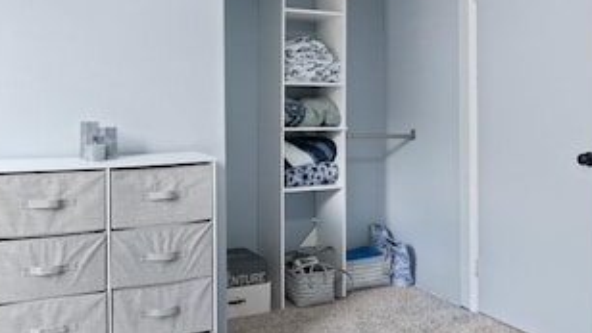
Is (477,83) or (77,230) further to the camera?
(477,83)

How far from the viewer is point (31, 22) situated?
2.27 metres

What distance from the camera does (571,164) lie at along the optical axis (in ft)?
9.21

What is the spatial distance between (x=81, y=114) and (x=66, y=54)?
0.83 ft

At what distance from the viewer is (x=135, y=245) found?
227 cm

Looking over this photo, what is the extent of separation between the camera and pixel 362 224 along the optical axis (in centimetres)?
415

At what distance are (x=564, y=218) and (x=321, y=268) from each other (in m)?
1.35

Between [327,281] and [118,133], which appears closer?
[118,133]

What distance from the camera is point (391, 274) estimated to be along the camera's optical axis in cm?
394

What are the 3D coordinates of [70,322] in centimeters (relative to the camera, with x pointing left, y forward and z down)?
(82, 218, 56)

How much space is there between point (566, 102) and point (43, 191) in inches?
91.5

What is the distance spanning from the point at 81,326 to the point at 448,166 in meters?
2.21

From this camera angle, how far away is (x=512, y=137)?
308cm

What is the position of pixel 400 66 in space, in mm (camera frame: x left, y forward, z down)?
(-689, 3839, -668)

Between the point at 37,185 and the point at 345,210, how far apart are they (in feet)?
6.62

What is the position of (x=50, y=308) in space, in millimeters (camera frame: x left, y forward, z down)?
(883, 2146, 503)

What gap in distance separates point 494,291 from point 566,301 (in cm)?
45

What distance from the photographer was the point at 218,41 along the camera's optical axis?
264 centimetres

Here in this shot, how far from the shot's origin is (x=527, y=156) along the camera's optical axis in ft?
9.89

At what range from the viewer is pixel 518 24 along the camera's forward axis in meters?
2.97

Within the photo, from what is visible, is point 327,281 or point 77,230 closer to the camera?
point 77,230
